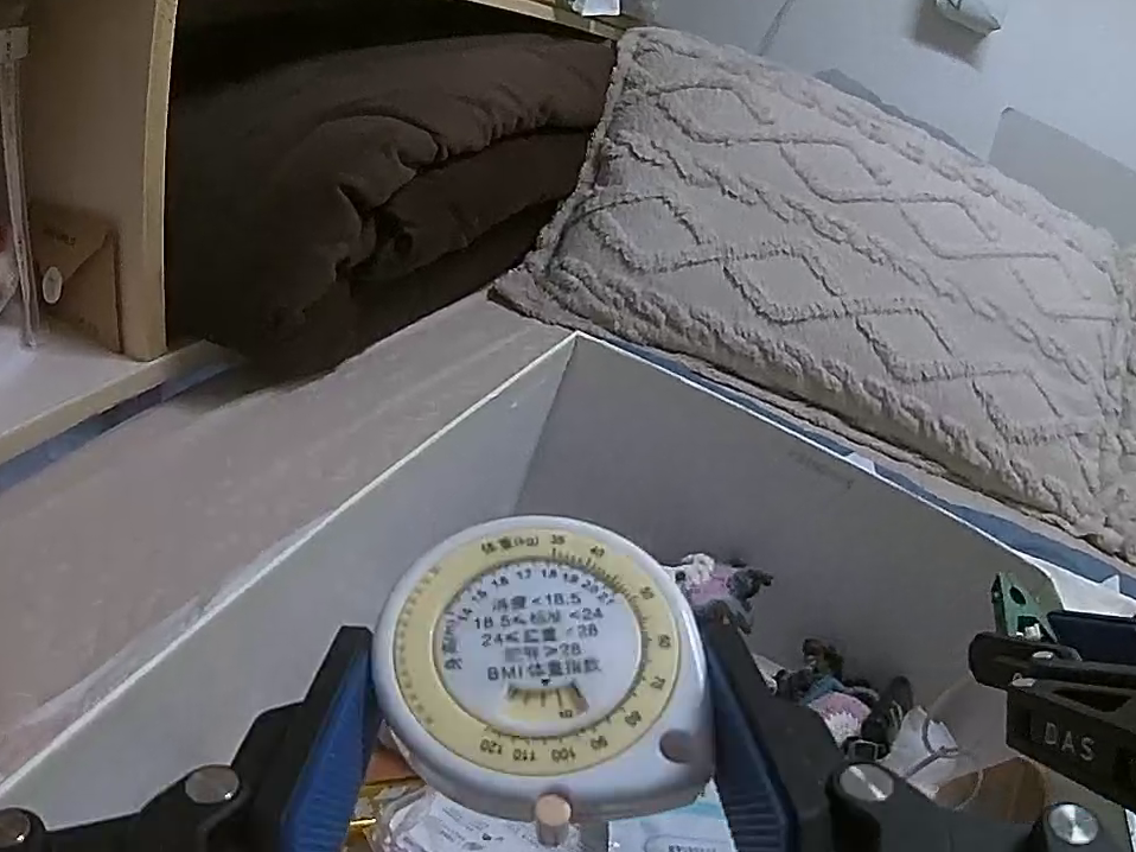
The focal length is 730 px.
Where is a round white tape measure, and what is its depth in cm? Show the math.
Pixel: (535, 648)
Opposite edges: (378, 693), (701, 648)
Size in the image = sqrt((701 - 378)**2 + (693 - 648)**2) = 326 px
Actual size ~ 5.0 cm
Distance = focal length * actual size / size in the image = 730 * 5.0 / 326 = 11.2 cm
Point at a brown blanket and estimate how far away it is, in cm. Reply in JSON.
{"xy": [344, 192], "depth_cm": 40.9}
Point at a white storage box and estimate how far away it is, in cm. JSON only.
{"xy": [594, 433], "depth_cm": 34.2}
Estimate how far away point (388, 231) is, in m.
0.47
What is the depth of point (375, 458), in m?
0.42
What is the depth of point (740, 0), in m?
1.02
